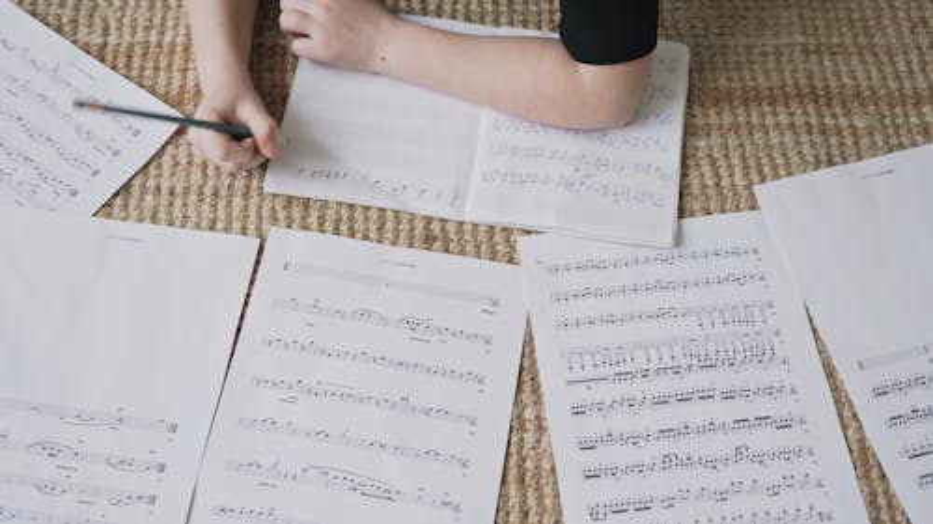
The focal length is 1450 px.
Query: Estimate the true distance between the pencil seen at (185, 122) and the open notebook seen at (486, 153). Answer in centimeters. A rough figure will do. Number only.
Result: 25
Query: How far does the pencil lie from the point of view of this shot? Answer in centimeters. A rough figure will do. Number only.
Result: 115
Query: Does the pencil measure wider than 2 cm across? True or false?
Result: False
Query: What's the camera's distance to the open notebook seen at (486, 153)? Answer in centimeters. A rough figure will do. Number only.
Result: 120
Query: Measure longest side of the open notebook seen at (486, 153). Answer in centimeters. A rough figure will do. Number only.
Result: 33
